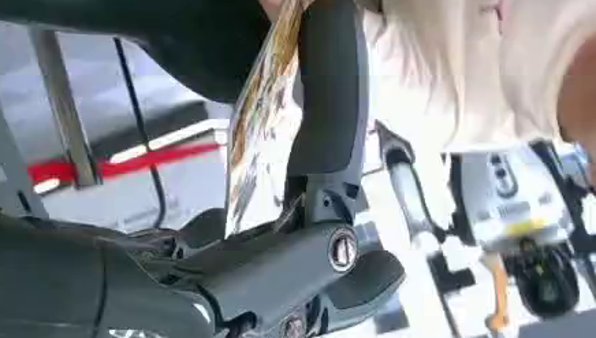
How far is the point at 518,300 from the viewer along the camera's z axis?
1.907 metres

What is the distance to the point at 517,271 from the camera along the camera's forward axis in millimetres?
1874

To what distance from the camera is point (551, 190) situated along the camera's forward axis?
1783 mm

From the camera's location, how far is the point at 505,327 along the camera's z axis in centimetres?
184.2

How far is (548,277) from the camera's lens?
73.28 inches

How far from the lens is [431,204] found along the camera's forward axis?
195.4cm

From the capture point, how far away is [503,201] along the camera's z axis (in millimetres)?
1786

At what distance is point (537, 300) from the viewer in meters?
1.893

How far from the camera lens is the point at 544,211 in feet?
5.861
